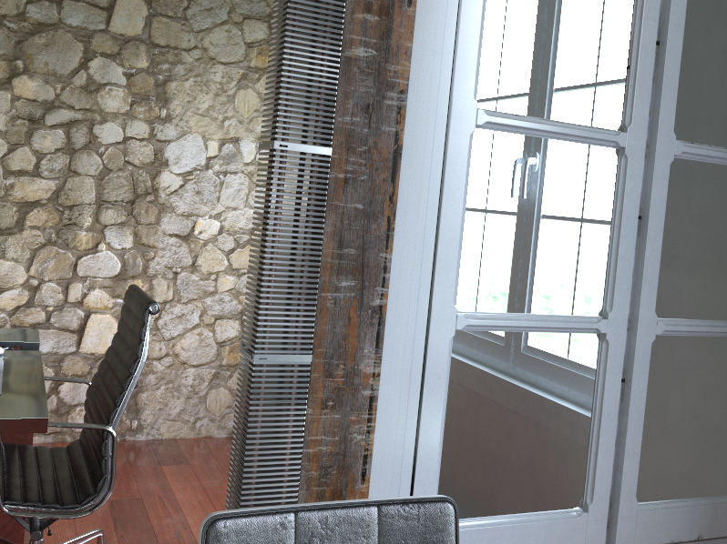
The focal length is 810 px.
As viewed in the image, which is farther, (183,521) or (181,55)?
(181,55)

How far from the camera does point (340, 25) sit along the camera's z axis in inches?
59.1

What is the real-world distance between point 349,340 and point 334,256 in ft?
0.56

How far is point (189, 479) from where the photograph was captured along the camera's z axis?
12.9 feet

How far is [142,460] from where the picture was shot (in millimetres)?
4131

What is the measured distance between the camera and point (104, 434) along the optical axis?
248cm

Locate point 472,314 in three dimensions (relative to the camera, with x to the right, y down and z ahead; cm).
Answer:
(23, 9, 172)

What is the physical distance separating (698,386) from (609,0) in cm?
97

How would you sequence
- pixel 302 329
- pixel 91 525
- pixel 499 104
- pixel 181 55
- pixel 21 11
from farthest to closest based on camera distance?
pixel 181 55 > pixel 21 11 > pixel 91 525 > pixel 499 104 > pixel 302 329

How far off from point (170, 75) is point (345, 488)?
3180mm

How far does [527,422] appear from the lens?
181 centimetres

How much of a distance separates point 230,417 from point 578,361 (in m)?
3.10

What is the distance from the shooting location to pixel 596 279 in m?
1.85

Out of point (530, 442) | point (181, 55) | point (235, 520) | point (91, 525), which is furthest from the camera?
point (181, 55)

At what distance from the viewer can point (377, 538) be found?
52.0 inches

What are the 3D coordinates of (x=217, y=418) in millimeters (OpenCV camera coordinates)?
(-814, 812, 4605)

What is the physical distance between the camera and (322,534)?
128 cm

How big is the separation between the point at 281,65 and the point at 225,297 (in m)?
3.17

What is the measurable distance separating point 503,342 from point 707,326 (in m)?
0.59

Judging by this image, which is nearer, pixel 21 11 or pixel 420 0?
pixel 420 0

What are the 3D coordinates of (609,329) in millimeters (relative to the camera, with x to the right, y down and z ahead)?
(568, 133, 1858)

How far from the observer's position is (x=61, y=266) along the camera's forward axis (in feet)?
13.7

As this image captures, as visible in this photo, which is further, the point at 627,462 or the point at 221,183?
the point at 221,183
